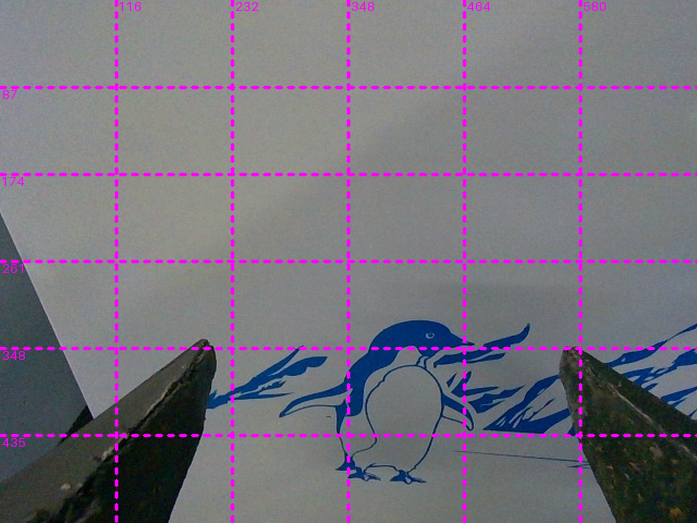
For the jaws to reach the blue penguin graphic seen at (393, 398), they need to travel 1.6cm right, 11.0cm down and 9.2cm forward.
